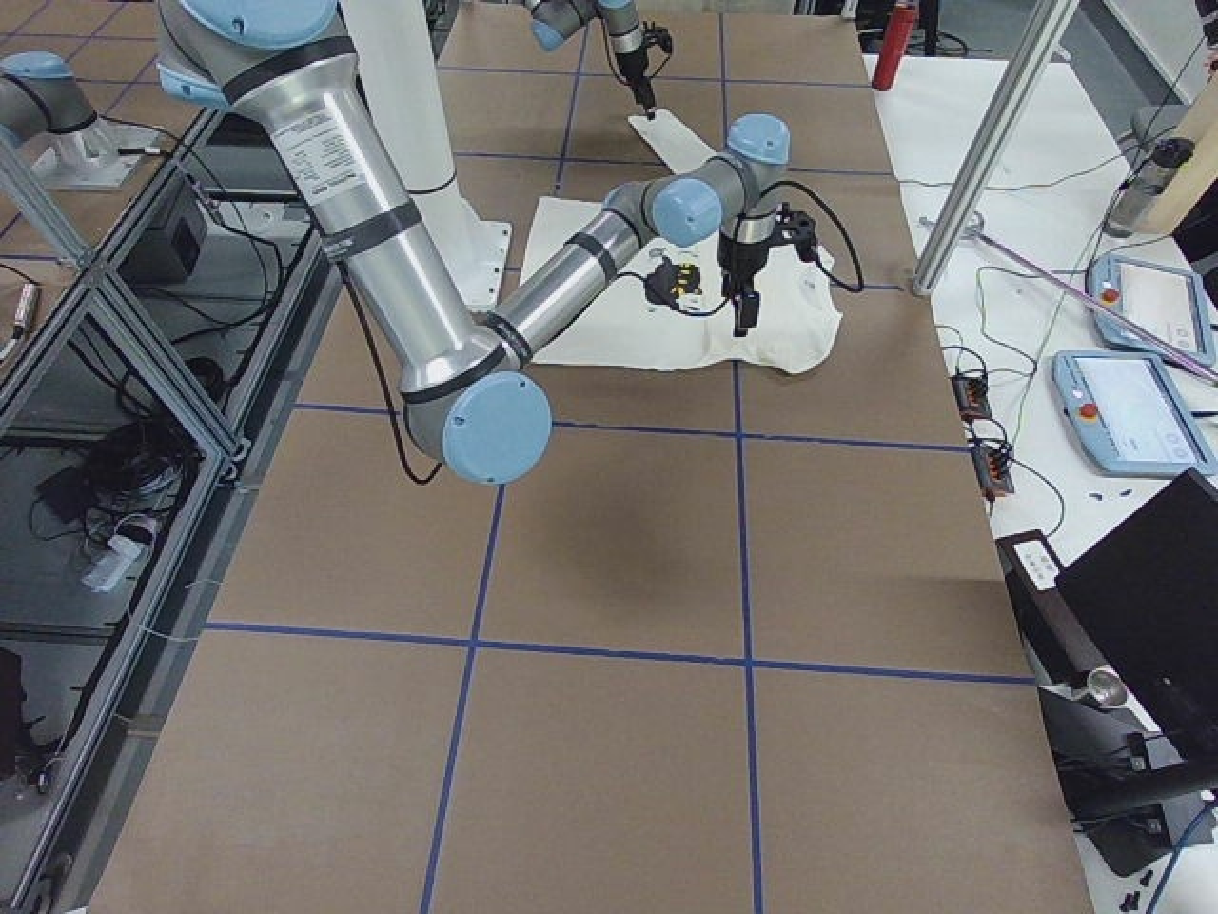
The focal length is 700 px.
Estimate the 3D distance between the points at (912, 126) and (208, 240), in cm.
241.5
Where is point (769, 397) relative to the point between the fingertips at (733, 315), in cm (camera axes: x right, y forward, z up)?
9.4, 15.7, -12.0
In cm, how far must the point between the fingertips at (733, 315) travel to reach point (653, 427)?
24.3
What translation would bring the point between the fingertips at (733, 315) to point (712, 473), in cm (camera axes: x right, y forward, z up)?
-2.4, 6.5, -25.6
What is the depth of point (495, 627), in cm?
103.2
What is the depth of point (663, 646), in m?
1.016
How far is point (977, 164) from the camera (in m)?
1.193
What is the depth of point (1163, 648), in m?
0.867
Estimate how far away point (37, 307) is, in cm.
143.1
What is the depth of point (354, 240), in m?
0.623
